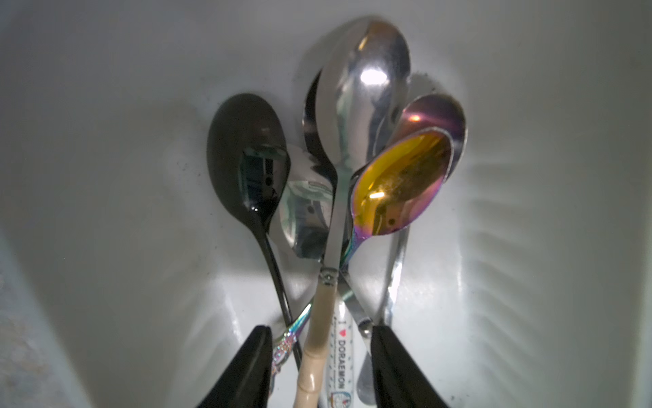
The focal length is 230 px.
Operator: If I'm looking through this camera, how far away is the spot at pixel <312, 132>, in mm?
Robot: About 100 mm.
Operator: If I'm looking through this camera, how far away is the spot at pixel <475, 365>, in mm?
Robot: About 132 mm.
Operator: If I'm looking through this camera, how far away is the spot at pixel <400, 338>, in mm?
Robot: About 135 mm.
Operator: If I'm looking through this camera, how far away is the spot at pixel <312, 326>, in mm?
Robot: About 91 mm.
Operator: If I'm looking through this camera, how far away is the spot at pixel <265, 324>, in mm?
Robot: About 135 mm.
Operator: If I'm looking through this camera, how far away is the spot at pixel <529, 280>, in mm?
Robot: About 89 mm.
